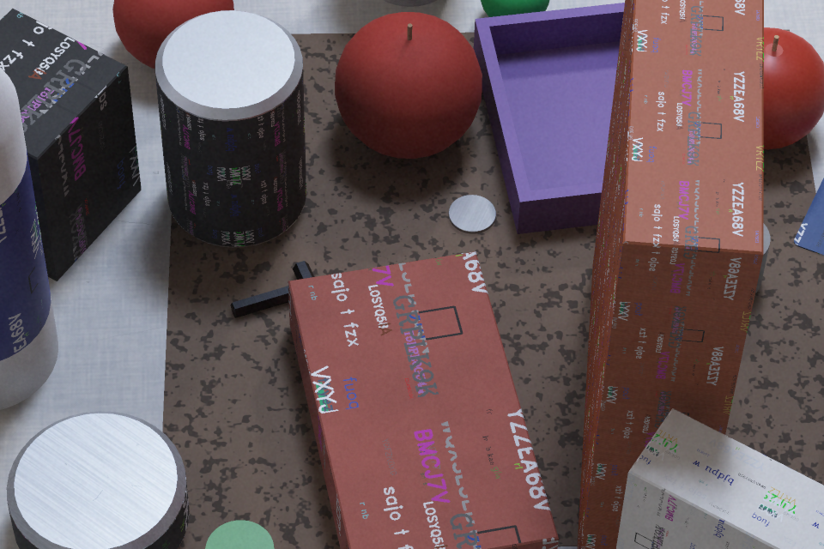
In this image, is the coin narrower than 0.01 meters? (yes/no)
No.

I want to know how far the coin at (x=472, y=214) is from the can at (x=99, y=486). Tell me briefly.
Straight line: 0.27 meters.

